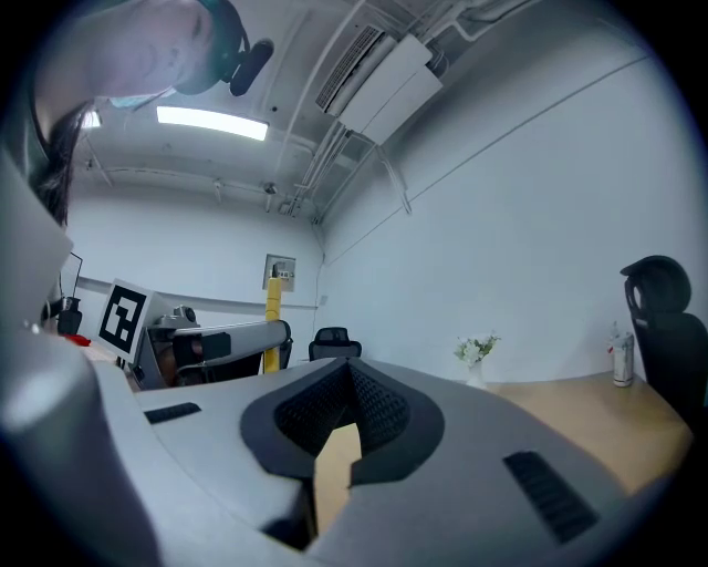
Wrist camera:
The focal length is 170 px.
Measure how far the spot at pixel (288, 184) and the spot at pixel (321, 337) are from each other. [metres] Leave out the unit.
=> 2.41
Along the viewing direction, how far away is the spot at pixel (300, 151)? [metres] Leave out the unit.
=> 1.93
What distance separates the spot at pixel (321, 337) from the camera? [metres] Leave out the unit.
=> 1.55
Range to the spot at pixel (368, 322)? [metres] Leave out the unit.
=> 1.65
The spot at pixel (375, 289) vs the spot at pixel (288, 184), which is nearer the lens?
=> spot at pixel (375, 289)
